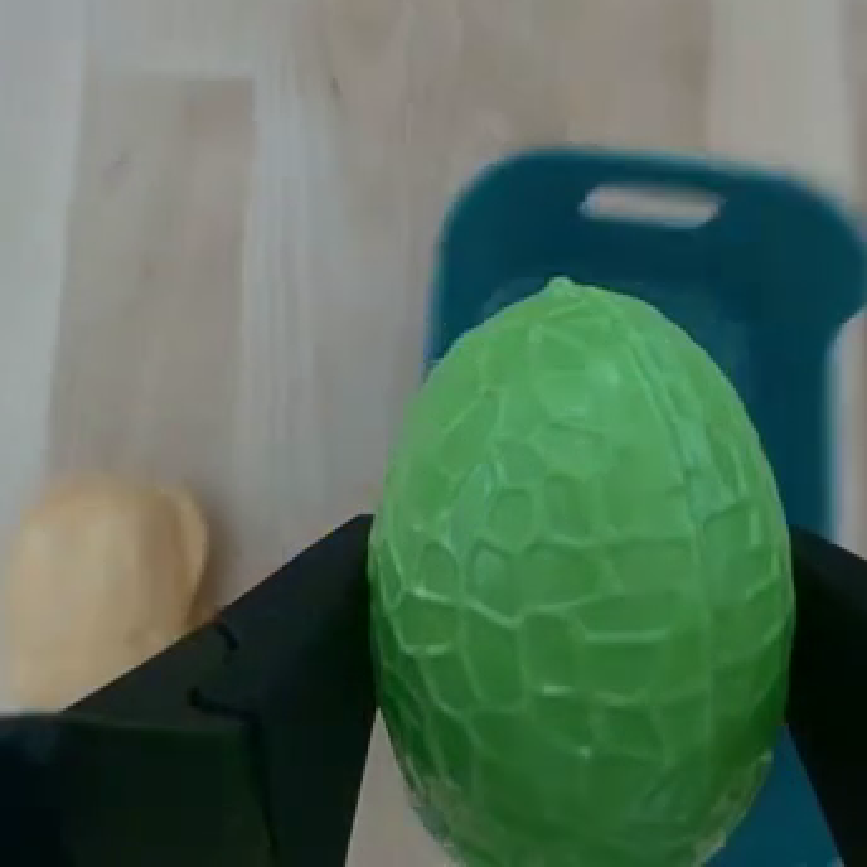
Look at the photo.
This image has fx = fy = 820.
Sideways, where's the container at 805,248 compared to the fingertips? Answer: Right 0.063 meters
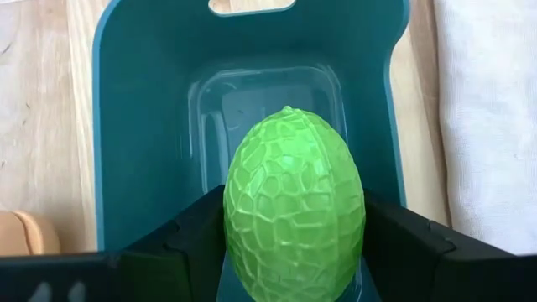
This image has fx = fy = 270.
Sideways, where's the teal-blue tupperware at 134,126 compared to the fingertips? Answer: Left 0.060 meters
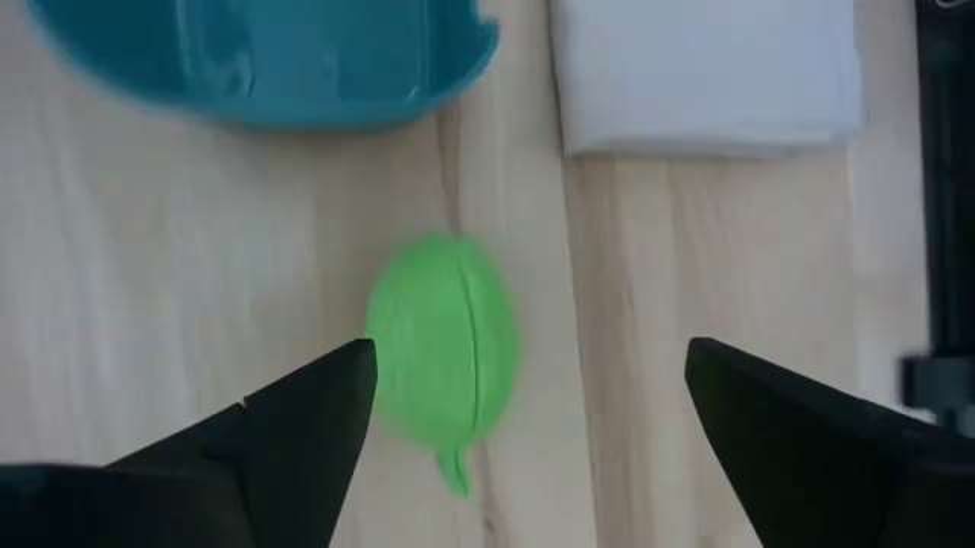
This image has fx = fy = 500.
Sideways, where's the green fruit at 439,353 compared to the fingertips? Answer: Left 0.025 meters
